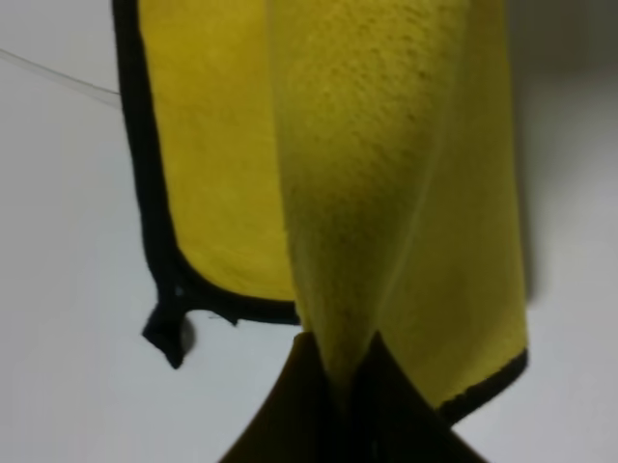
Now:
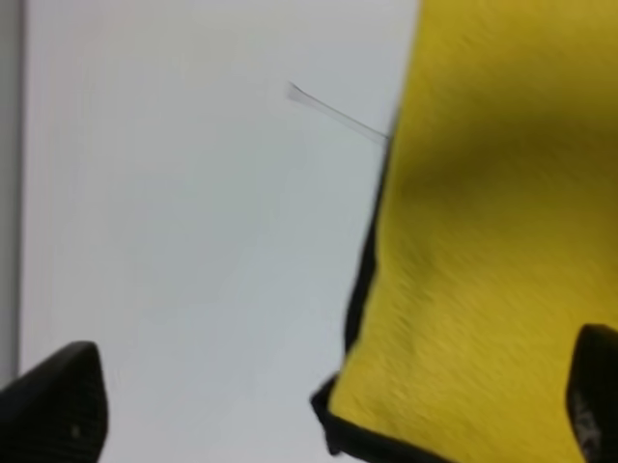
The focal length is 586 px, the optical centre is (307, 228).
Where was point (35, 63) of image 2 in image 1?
out of view
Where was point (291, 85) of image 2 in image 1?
out of view
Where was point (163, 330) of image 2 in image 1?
out of view
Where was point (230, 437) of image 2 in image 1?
[16, 350]
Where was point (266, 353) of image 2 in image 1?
[29, 271]
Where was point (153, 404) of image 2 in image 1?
out of view
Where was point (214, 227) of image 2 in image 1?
out of view
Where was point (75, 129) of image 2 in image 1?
out of view
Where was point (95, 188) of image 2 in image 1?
out of view
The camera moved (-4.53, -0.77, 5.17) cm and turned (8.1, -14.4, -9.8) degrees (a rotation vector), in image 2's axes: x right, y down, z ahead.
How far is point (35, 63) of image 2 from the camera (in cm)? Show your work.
Match in image 1: out of view, so can't triangulate
Depth ≈ 31.6 cm
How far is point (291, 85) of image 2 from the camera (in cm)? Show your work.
Match in image 1: out of view, so can't triangulate
Depth ≈ 22.9 cm
